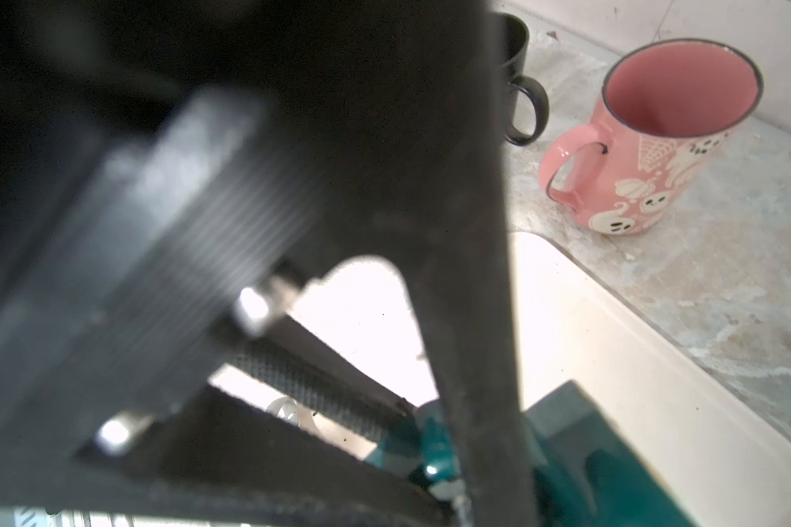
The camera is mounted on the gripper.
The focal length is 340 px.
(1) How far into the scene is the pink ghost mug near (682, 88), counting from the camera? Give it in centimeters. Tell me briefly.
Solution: The depth of the pink ghost mug near (682, 88) is 25.4cm.
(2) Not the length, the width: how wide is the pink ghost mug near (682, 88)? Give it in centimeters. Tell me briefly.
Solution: The width of the pink ghost mug near (682, 88) is 8.7cm.
